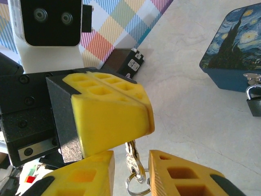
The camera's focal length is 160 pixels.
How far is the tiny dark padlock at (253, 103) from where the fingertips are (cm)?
Roughly 23.6 centimetres
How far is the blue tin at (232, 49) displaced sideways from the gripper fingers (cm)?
Right by 16.1 centimetres
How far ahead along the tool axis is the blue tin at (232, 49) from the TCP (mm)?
Roughly 191 millimetres
